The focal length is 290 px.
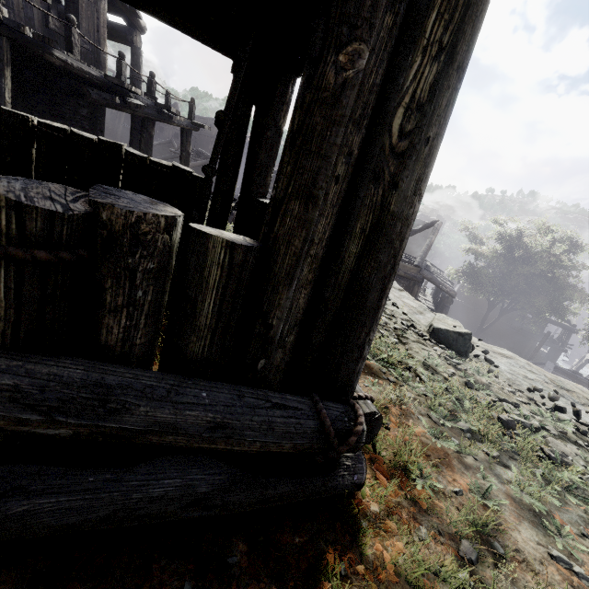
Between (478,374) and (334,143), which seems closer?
(334,143)

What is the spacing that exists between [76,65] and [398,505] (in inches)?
400

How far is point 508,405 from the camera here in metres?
3.15

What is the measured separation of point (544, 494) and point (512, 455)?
1.32ft

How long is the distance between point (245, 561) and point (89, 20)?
1385 centimetres

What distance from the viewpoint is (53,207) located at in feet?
2.61

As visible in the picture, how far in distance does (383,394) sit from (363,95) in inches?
91.7

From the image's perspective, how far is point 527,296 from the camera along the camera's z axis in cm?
2598

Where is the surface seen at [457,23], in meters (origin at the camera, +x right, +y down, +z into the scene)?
(0.60, -1.00, 1.08)

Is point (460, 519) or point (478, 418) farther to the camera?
point (478, 418)

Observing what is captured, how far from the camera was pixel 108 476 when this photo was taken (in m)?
1.01

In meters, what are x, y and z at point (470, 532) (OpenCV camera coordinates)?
(0.98, 1.32, 1.64)

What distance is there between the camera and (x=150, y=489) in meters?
1.04

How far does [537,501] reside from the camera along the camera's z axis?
196 centimetres

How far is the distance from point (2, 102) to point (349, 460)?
8809 mm

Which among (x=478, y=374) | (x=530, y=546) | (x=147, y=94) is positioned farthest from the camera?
(x=147, y=94)

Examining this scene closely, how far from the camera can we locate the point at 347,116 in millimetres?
1023

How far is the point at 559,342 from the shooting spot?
32.3 meters

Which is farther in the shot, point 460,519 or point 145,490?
point 460,519

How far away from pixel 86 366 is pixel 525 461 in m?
3.11

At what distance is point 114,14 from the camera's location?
11016 millimetres

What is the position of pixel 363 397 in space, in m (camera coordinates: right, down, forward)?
(0.41, 0.61, 1.74)

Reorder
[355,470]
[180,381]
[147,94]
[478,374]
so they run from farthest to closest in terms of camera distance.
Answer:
[147,94]
[478,374]
[355,470]
[180,381]
